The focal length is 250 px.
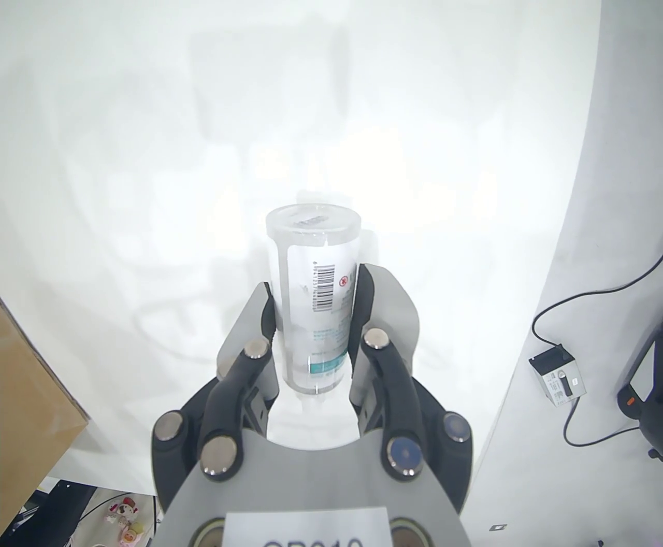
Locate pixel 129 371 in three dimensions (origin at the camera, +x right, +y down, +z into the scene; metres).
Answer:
(-0.155, 0.075, 0.204)

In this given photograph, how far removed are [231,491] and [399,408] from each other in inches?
1.75

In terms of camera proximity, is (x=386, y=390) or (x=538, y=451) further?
(x=538, y=451)

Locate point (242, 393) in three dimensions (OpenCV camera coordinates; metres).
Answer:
(-0.022, 0.033, 0.072)

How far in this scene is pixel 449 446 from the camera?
0.062 metres

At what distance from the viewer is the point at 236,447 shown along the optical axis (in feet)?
0.199

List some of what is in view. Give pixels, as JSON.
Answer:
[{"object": "clear bottle", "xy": [310, 243]}]

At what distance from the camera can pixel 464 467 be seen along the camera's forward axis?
6.1 cm

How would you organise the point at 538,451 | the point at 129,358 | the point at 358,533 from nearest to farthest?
1. the point at 358,533
2. the point at 129,358
3. the point at 538,451

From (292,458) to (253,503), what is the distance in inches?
0.47

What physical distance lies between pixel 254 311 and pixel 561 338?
1.145 m

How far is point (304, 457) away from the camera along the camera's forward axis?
0.200ft

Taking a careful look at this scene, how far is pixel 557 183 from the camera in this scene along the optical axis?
0.377 ft

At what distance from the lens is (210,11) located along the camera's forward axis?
0.324ft

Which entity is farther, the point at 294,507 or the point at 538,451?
the point at 538,451

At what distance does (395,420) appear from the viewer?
6.4 centimetres

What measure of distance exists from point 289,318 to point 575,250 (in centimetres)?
101.0

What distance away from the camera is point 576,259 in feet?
2.361
